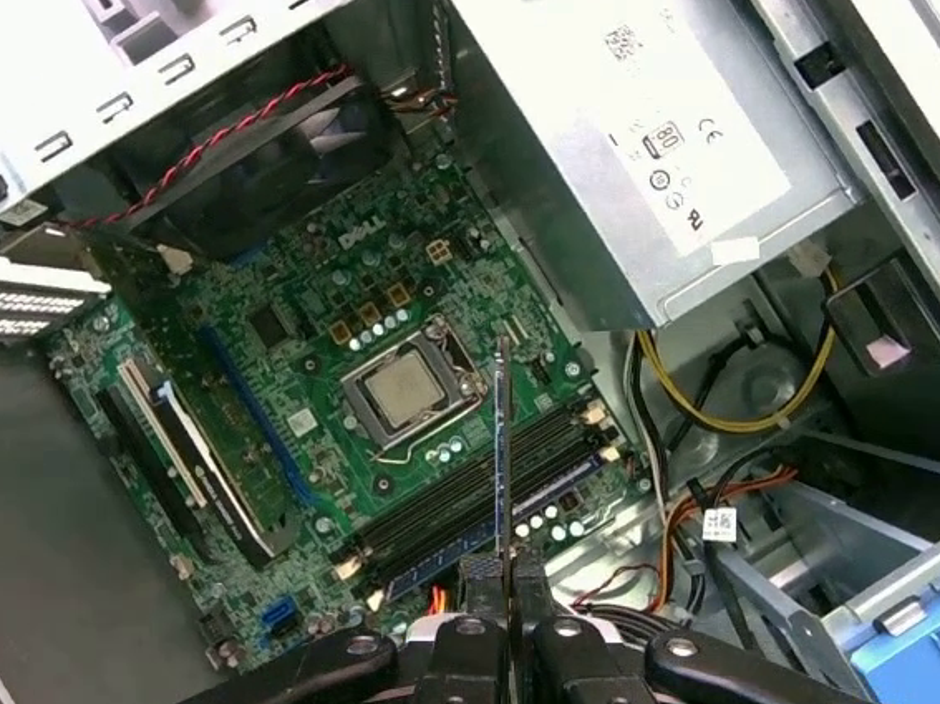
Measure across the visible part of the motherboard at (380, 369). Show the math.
True span ≈ 24.4 cm
Edges: (131, 496), (538, 290)
Span in the image = √((538 − 131)² + (496 − 290)²) = 456 px
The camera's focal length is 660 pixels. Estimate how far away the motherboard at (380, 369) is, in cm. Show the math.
Distance from the camera = focal length × true span / span in the image = 660 × 24.4 / 456 = 35.3 cm
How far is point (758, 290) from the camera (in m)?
0.363
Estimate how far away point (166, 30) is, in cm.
33.5
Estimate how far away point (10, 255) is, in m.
0.251
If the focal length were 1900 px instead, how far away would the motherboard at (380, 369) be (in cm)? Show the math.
Distance from the camera = focal length × true span / span in the image = 1900 × 24.4 / 456 = 101.7 cm
